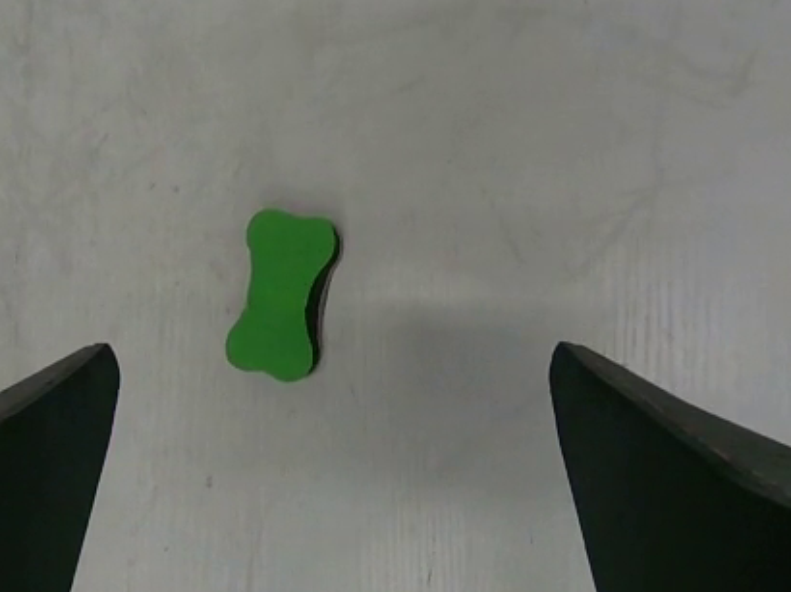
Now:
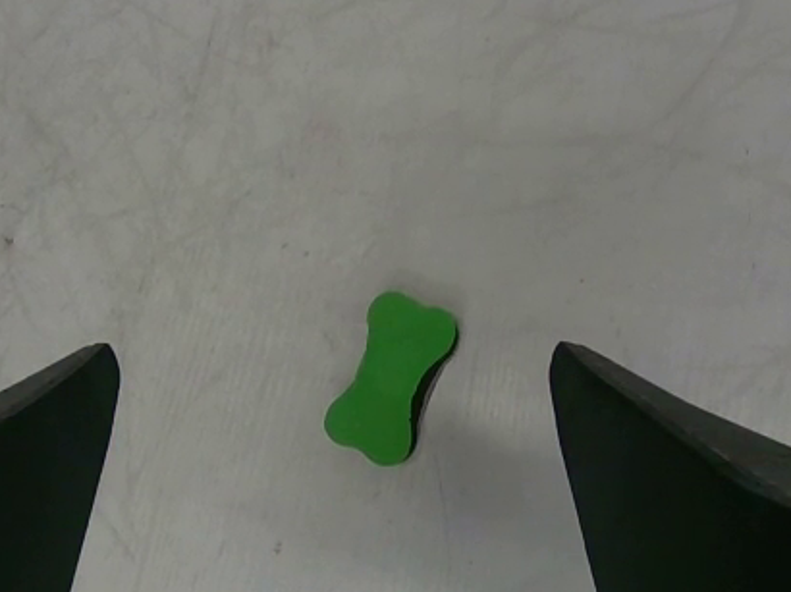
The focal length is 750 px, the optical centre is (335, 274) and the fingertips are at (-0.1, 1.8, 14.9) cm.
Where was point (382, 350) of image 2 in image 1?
[268, 270]
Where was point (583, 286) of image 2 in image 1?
[451, 166]
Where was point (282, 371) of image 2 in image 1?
[176, 311]
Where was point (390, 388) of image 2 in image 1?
[283, 305]
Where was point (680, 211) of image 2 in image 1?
[531, 72]
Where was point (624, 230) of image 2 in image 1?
[481, 102]
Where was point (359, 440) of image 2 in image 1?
[264, 362]
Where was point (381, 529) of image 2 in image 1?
[303, 441]
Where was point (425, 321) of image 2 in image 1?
[305, 231]
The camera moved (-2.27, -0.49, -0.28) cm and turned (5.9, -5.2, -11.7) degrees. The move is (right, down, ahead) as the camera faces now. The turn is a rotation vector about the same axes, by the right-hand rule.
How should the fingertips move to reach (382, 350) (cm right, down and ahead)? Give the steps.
In image 1: (268, 270)
Lens distortion: small
Without the rotation = (268, 270) rotated by (-5.9, 5.2, 11.7) degrees = (330, 340)
Parallax in x = 330 - 382 = -52 px
Pixels from centre = 330 - 335 = -5 px
Depth = (focal length * move right - pixels from centre * move ahead) / parallax = (750 * (-2.27) - (-5) * (-0.28)) / (-52) = (-1702.5 - 1.4) / (-52) = -1703.9 / (-52) = 32.8 cm
Right of the camera = (x - centre x) * depth / focal length = (382 - 335) * 32.8 / 750 = 2.1 cm
Down from the camera = (y - centre y) * depth / focal length = (350 - 274) * 32.8 / 750 = 3.3 cm
Offset = (right, down, depth) - fingertips = (2.1, 3.3, 32.8) - (-0.1, 1.8, 14.9) = (2.2, 1.5, 17.9) cm
Between the fingers? no
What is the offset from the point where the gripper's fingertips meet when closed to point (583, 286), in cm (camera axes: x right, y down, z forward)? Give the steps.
In image 1: (451, 166)
Lens distortion: small
Without the rotation = (451, 166) rotated by (-5.9, 5.2, 11.7) degrees = (532, 275)
Parallax in x = 532 - 583 = -51 px
Pixels from centre = 532 - 335 = 197 px
Depth = (focal length * move right - pixels from centre * move ahead) / parallax = (750 * (-2.27) - 197 * (-0.28)) / (-51) = (-1702.5 - (-55.16)) / (-51) = -1647.34 / (-51) = 32.3 cm
Right of the camera = (x - centre x) * depth / focal length = (583 - 335) * 32.3 / 750 = 10.7 cm
Down from the camera = (y - centre y) * depth / focal length = (286 - 274) * 32.3 / 750 = 0.5 cm
Offset = (right, down, depth) - fingertips = (10.7, 0.5, 32.3) - (-0.1, 1.8, 14.9) = (10.8, -1.3, 17.4) cm
Between the fingers? no
